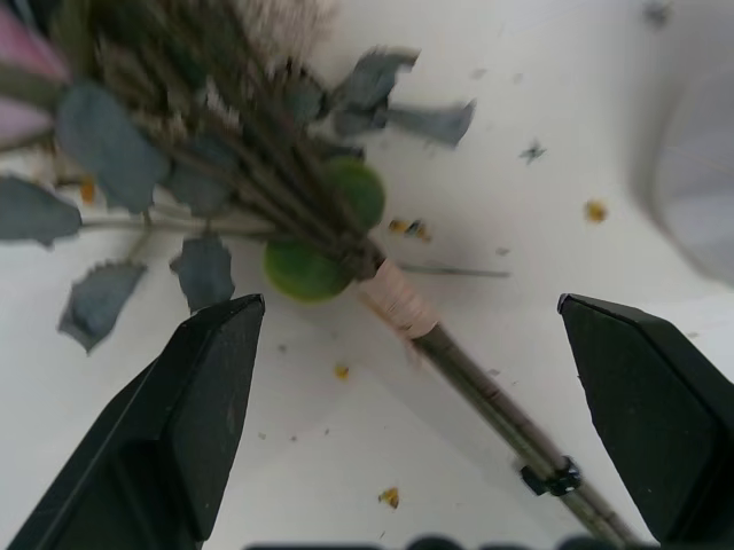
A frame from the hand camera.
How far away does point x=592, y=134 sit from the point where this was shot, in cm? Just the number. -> 15.9
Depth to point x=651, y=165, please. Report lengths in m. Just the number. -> 0.158
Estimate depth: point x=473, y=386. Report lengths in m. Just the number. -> 0.142
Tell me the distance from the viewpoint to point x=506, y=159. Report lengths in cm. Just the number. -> 15.8
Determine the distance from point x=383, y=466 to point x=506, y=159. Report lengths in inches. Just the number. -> 4.4
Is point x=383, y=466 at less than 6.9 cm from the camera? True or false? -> False.
